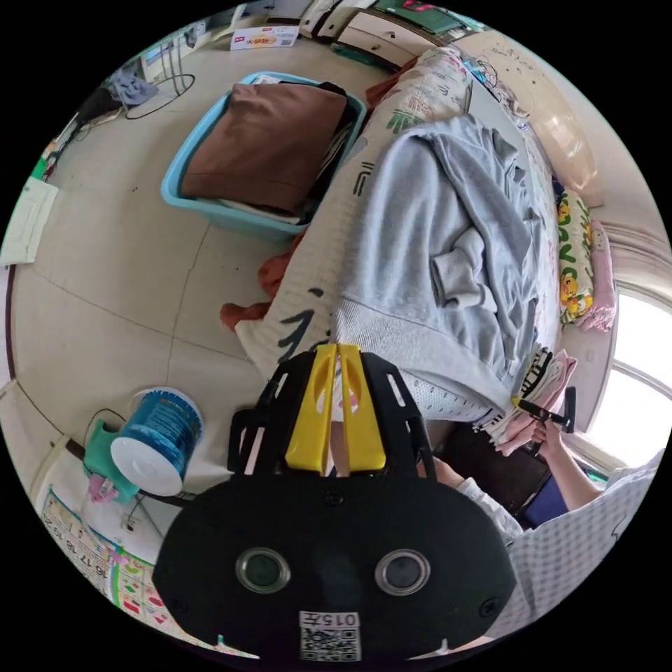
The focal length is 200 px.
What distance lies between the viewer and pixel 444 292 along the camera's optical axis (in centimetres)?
25.7

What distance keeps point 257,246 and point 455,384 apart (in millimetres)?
694

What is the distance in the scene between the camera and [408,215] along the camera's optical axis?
0.23 m

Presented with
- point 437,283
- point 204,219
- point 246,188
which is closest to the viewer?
point 437,283

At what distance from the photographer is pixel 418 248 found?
24.4 cm

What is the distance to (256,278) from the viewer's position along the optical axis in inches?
24.40

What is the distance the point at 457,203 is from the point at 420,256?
0.505 feet

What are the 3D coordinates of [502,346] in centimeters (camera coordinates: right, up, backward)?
(39.7, -1.0, -37.6)

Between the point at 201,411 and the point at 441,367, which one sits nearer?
the point at 441,367

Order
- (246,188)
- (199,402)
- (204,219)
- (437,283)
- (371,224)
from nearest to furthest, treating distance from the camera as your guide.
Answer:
(371,224) < (437,283) < (246,188) < (204,219) < (199,402)

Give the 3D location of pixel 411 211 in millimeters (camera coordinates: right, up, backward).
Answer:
(107, 189, -234)

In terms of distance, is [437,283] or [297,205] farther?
[297,205]

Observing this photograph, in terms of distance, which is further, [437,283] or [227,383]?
[227,383]

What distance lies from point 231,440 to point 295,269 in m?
0.79

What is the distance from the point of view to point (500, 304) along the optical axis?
33.4cm

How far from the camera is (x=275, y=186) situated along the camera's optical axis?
12.84 inches

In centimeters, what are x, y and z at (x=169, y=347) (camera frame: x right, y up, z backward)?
(-61.2, -1.8, -56.1)

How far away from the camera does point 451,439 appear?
53.93 inches

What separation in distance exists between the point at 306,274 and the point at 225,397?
0.66 m

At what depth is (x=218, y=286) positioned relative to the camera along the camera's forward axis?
58.2 cm

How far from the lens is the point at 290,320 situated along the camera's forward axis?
24.3 cm

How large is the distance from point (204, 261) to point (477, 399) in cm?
91.4

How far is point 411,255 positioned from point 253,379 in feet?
2.20
